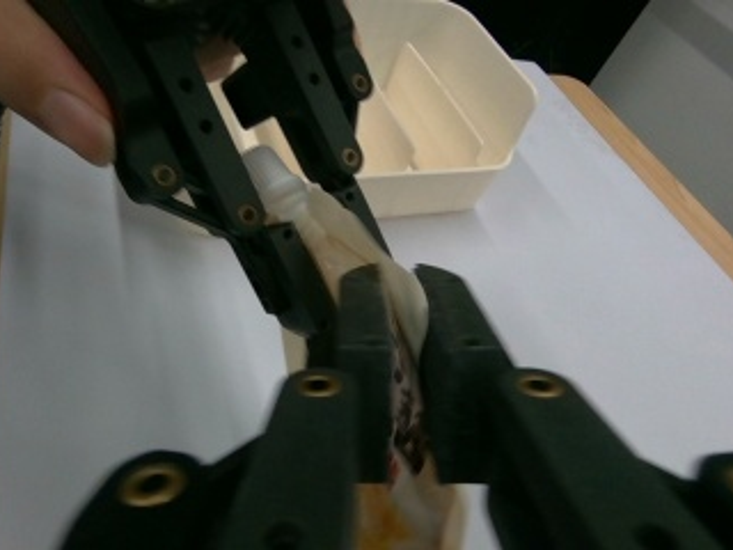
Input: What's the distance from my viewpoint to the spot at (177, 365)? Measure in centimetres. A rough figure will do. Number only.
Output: 24
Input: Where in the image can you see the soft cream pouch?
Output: (347, 241)
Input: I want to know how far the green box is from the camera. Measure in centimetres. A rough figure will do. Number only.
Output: can't see any green box
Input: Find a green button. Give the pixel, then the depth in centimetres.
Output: not in frame
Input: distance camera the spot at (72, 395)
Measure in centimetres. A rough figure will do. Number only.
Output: 22
